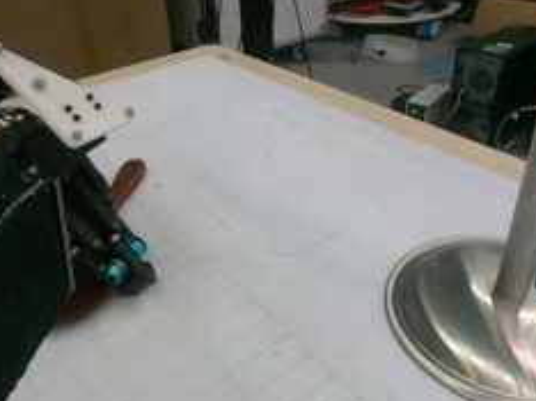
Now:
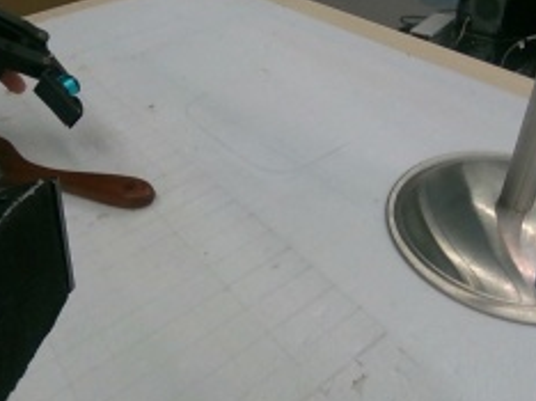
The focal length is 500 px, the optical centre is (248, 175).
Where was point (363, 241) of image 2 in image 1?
[362, 328]
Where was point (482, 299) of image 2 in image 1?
[482, 392]
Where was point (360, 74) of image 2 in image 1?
[358, 155]
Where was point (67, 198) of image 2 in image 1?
hidden
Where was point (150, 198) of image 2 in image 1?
[153, 280]
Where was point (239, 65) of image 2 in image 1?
[242, 144]
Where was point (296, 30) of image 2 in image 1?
[297, 110]
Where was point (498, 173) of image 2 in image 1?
[493, 259]
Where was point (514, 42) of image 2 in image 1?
[508, 113]
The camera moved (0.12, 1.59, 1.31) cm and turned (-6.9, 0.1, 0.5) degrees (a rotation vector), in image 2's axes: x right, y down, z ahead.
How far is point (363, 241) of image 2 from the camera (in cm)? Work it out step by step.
In image 1: (362, 328)
Lens distortion: small
With the camera's turn undone = (362, 328) rotated by (6.9, -0.1, -0.5) degrees = (359, 263)
Parallax in y = 263 − 241 = 22 px
Pixels from centre = 263 − 175 = 88 px
Depth = (focal length × move down − pixels from centre × move ahead) ÷ parallax = (500 × 1.59 − 88 × 1.31) ÷ 22 = (795 − 115.28) ÷ 22 = 679.72 ÷ 22 = 30.9 cm
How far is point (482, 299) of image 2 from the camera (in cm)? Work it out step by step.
In image 1: (482, 392)
Lens distortion: small
With the camera's turn undone = (482, 392) rotated by (6.9, -0.1, -0.5) degrees = (473, 322)
Parallax in y = 322 − 299 = 23 px
Pixels from centre = 322 − 175 = 147 px
Depth = (focal length × move down − pixels from centre × move ahead) ÷ parallax = (500 × 1.59 − 147 × 1.31) ÷ 23 = (795 − 192.57) ÷ 23 = 602.43 ÷ 23 = 26.2 cm
